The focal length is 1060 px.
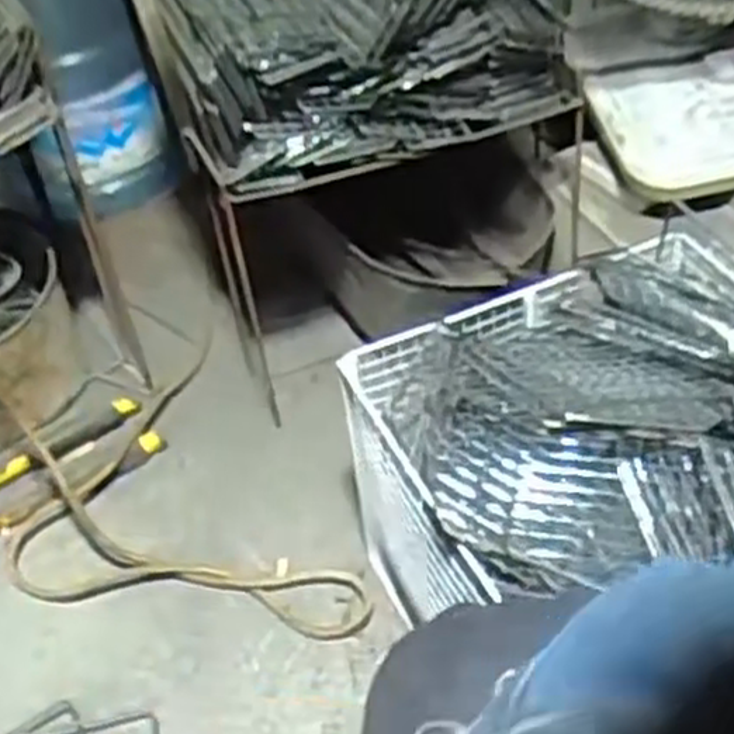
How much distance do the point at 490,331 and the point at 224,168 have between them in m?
0.249

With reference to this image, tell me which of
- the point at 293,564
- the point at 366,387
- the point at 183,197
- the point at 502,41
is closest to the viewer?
the point at 366,387

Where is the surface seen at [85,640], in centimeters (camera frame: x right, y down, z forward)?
(-24.7, 24.0, 92.2)

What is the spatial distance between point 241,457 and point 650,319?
47.0cm

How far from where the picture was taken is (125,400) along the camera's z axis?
3.577 ft

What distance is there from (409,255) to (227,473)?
30.9cm

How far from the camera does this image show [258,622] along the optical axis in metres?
0.932

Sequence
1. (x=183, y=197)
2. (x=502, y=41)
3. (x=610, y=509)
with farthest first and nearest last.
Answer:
(x=183, y=197), (x=502, y=41), (x=610, y=509)

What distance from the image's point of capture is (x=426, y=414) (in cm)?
74.4

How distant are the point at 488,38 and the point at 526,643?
62.1 centimetres

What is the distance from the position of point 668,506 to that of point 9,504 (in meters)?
0.650

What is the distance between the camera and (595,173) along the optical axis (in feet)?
3.265

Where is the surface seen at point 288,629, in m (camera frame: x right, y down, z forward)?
(-0.069, 0.232, 0.929)

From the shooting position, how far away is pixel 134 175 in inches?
49.77

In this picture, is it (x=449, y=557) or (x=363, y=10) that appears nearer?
(x=449, y=557)

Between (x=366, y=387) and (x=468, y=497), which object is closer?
(x=468, y=497)

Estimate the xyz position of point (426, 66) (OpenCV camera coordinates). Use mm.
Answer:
(49, -247, 873)

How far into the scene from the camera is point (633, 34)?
3.414 feet

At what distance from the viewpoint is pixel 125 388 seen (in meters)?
1.137

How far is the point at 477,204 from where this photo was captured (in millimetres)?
1112

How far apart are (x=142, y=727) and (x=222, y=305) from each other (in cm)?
52.6

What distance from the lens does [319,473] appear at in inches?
40.51
